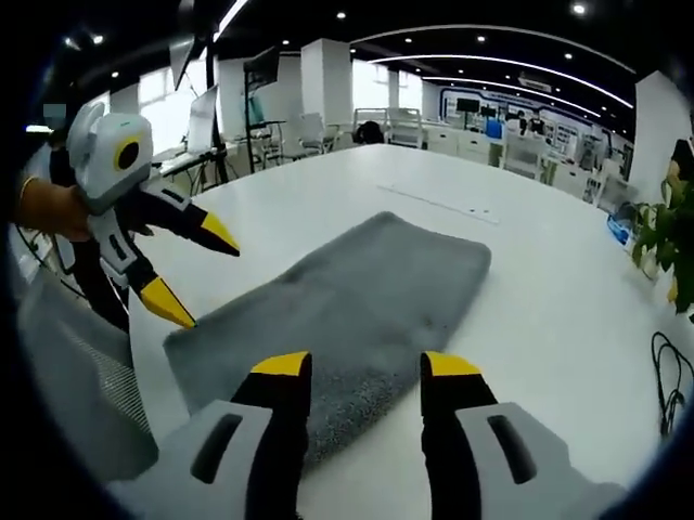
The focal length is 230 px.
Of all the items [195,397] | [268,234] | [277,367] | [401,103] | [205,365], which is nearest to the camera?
[277,367]

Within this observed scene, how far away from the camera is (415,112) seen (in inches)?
97.44

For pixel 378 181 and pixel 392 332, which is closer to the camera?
pixel 392 332

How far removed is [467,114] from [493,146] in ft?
11.774

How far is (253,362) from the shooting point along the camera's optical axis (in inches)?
6.45

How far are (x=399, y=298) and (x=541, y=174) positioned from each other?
107.57 inches

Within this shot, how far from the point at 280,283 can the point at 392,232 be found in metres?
0.172

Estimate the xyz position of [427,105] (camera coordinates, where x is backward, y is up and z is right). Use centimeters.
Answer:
(-561.5, 439.8, 202.0)

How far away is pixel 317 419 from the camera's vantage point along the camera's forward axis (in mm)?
129

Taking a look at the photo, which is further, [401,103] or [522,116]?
[401,103]

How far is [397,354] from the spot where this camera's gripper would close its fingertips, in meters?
0.068

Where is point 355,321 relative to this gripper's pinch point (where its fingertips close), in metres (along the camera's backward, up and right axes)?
(-0.089, -0.011, -0.016)

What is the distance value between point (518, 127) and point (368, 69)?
164.49 inches

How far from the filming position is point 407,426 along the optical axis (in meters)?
0.131

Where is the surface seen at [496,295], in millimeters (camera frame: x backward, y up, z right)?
(-236, -50, 162)

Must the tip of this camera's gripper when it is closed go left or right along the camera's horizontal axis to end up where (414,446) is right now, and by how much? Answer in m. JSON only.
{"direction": "right", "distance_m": 0.028}

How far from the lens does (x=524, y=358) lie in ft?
0.536

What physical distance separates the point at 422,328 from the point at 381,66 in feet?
22.097

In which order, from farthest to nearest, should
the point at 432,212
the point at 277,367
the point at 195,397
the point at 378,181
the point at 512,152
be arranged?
the point at 512,152
the point at 378,181
the point at 432,212
the point at 195,397
the point at 277,367

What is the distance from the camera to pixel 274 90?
12.066ft

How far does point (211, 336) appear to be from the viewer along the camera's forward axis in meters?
0.178

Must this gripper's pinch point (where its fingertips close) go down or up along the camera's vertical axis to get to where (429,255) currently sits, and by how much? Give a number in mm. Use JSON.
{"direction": "up", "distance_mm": 53}

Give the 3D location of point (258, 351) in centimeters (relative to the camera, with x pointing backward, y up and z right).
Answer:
(-17.4, -8.6, -8.8)

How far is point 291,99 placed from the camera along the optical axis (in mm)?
3995

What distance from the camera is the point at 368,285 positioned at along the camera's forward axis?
10.04 inches

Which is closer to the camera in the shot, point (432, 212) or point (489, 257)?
point (489, 257)

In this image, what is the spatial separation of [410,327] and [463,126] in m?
6.225
